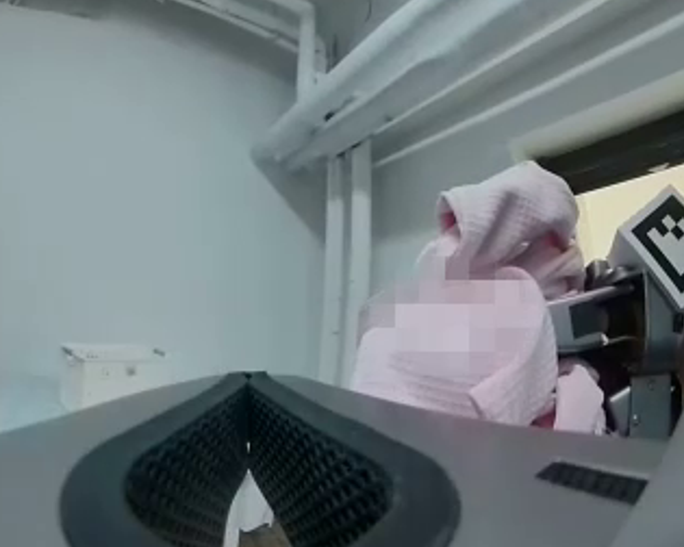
Question: Where along the depth axis is the spot at (87, 48), counting from the camera?
Answer: That's 1.08 m.

Question: Under 0.84 m from the camera, the spot at (376, 257)?
Answer: no

Question: I'd like the distance from the camera to the spot at (309, 94).
Answer: The camera is 1.25 m from the spot at (309, 94).

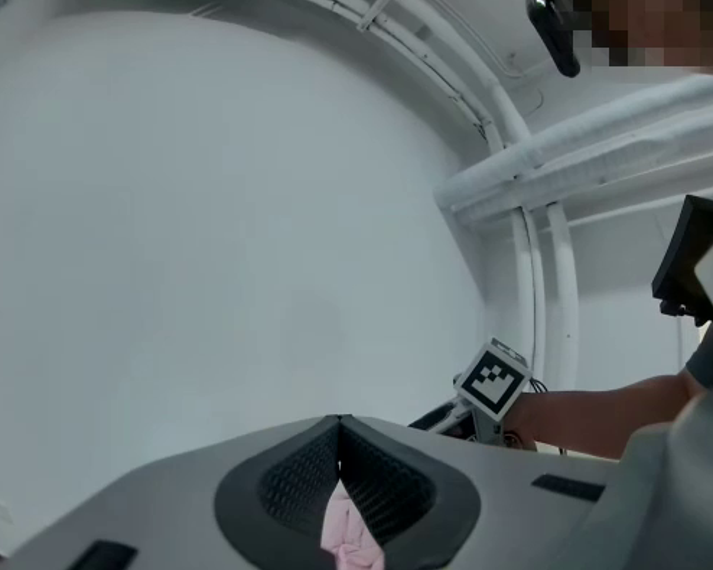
Question: Where along the depth axis is the spot at (315, 386), counting from the camera?
Answer: That's 0.58 m.

Question: Under 2 m from the camera, the spot at (495, 272)?
Answer: yes

Question: I'd like the distance from the camera to the spot at (455, 277).
Answer: The camera is 1.09 m from the spot at (455, 277).

